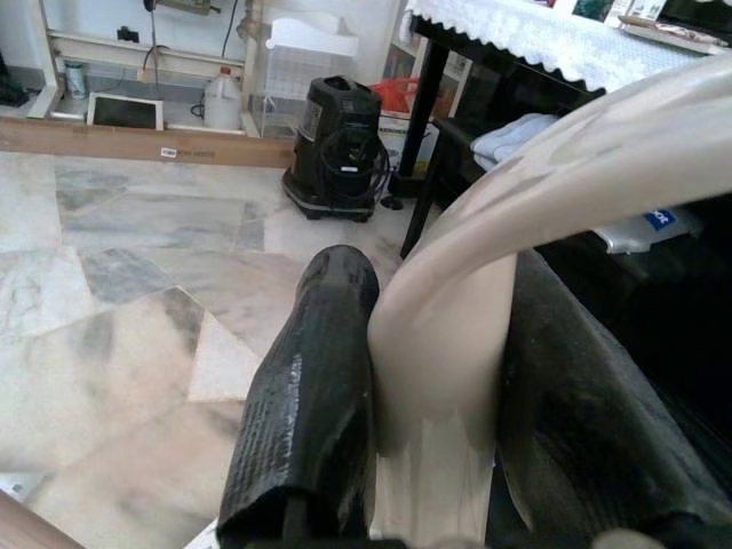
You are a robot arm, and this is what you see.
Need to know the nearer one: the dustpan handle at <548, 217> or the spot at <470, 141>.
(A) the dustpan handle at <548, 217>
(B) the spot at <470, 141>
A
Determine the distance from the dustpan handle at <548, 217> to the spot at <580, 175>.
0.8 cm
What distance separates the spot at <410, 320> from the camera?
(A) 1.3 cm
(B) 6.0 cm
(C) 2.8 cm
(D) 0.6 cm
B
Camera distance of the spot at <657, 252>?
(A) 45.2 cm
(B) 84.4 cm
B
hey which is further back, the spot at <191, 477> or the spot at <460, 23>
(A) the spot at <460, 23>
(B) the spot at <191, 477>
A
